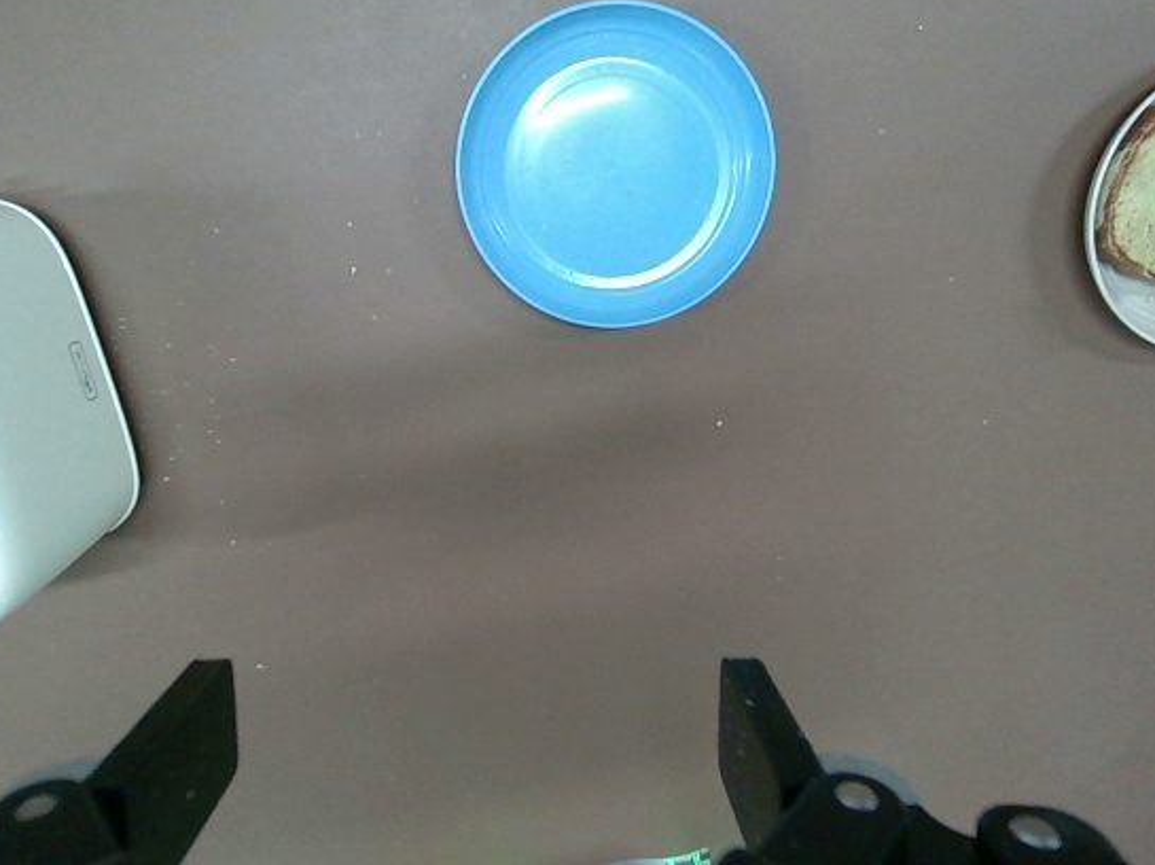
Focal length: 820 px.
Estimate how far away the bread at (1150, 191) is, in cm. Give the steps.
Physical span ≈ 10.8 cm
Edge pixels: (1150, 107), (1150, 276)
Span in pixels = 276 - 107 = 169 px
Depth = focal length · physical span / span in pixels = 820 · 10.8 / 169 = 52.4 cm
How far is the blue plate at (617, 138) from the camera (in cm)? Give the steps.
Physical span ≈ 19.7 cm
Edge pixels: (501, 278), (730, 49)
Span in pixels = √((730 - 501)² + (278 - 49)²) = 324 px
Depth = focal length · physical span / span in pixels = 820 · 19.7 / 324 = 49.9 cm
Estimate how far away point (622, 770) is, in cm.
63.4
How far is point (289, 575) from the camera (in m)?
0.586
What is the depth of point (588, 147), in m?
0.517
